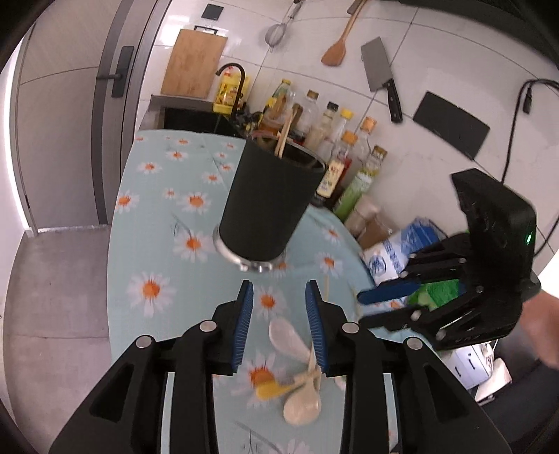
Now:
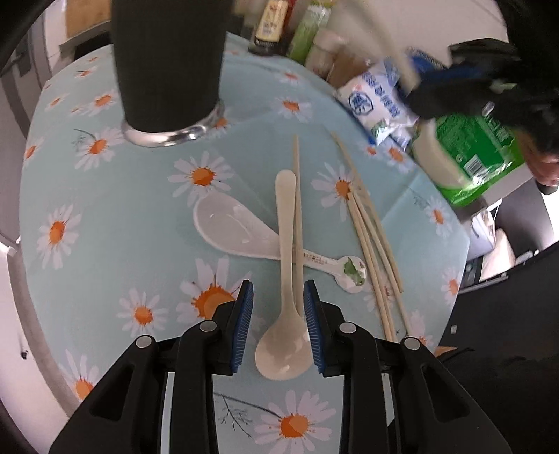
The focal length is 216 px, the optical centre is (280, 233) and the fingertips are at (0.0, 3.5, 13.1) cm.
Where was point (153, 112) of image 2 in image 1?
[240, 237]
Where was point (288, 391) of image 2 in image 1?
[291, 439]
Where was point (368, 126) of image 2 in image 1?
[379, 284]
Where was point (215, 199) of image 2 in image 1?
[279, 322]
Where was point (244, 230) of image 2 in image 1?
[290, 342]
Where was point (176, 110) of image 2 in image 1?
[255, 245]
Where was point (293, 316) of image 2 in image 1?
[312, 391]
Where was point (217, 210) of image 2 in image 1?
[280, 328]
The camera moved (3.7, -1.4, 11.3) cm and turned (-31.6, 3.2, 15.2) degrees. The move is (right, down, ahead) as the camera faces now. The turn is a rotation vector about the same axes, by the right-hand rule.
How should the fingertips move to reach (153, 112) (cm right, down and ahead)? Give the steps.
In image 1: (240, 237)
Lens distortion: too large to triangulate
Depth by eye: about 14.2 cm
Right of the camera: about -11.0 cm
Down from the camera: about -10.5 cm
Offset = (right, down, depth) - fingertips = (-11.0, -10.5, 14.2) - (0.0, 3.5, 13.1) = (-11.0, -14.0, 1.1) cm
Between the fingers? no
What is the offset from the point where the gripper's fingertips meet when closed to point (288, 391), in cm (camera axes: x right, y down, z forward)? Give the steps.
In image 1: (291, 439)
Lens distortion: too large to triangulate
Depth by eye: about 12.0 cm
Right of the camera: about 0.5 cm
Down from the camera: about 10.9 cm
Offset = (right, down, depth) - fingertips = (0.5, 10.9, 12.0) - (0.0, 3.5, 13.1) = (0.5, 7.4, -1.1) cm
Between the fingers? no
